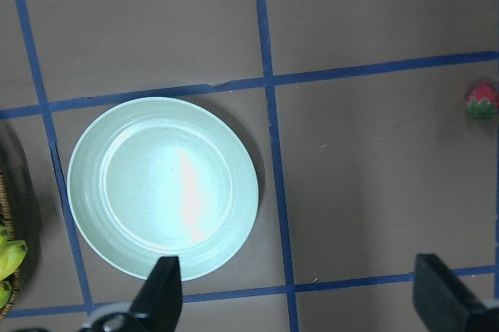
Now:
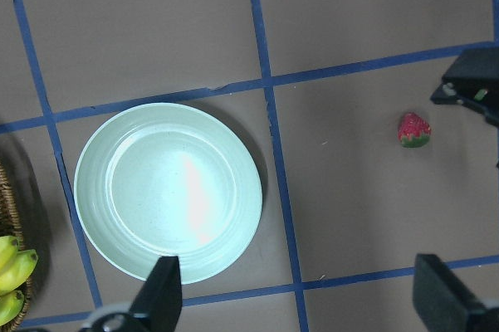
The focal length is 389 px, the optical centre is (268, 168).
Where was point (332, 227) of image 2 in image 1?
[327, 230]
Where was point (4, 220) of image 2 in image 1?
out of view
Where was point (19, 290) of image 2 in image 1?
[7, 280]
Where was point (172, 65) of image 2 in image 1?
[173, 59]
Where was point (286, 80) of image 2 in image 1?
[288, 80]
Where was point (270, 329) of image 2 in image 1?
[260, 331]
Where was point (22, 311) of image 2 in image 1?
[8, 302]
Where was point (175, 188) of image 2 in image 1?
[170, 184]
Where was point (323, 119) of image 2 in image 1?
[323, 122]
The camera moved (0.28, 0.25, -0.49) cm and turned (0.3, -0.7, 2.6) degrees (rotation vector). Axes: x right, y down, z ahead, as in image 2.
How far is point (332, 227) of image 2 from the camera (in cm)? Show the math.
In image 1: (327, 230)
Lens distortion: small
Corrected for the turn = (327, 230) rotated by (-0.3, 0.7, -2.6) degrees = (335, 229)
Disparity in x = 335 - 332 = 3 px, too small to triangulate
Depth ≈ 43.9 cm
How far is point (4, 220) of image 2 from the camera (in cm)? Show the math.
In image 1: out of view, so can't triangulate
Depth ≈ 42.1 cm
